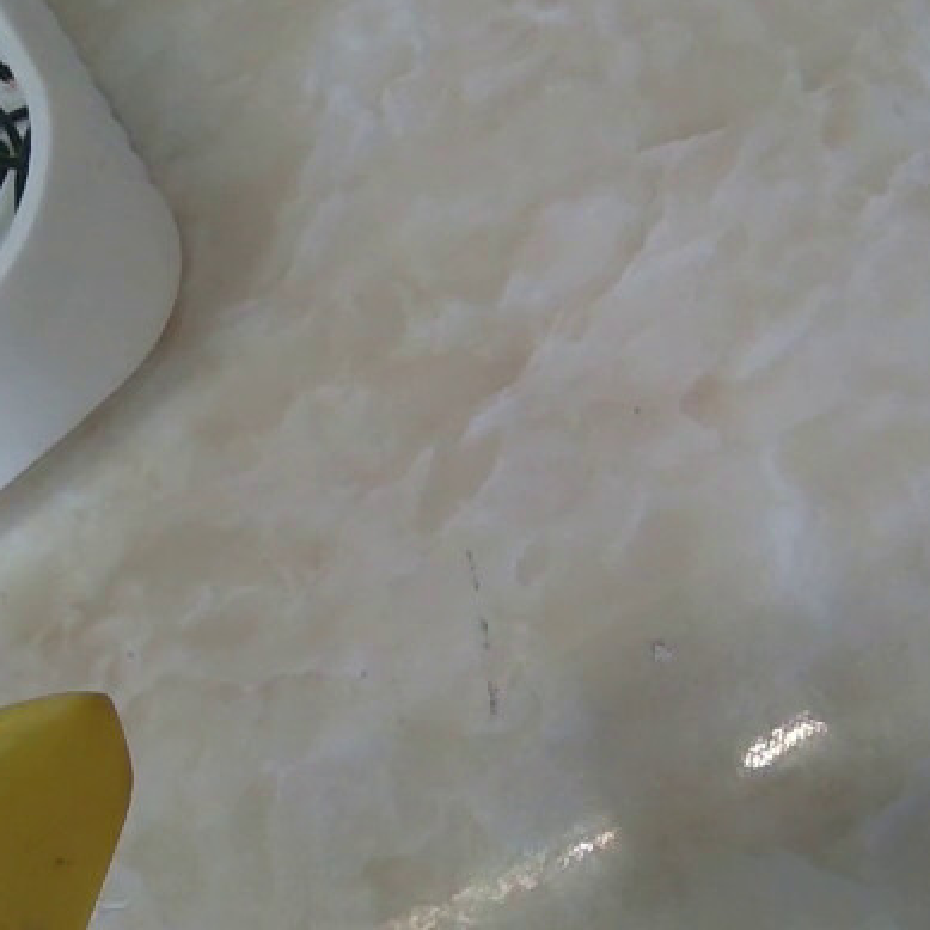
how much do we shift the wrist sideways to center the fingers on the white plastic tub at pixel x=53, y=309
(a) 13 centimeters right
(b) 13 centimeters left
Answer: (b) 13 centimeters left
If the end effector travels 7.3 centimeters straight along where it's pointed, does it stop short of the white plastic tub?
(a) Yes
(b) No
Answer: (a) Yes
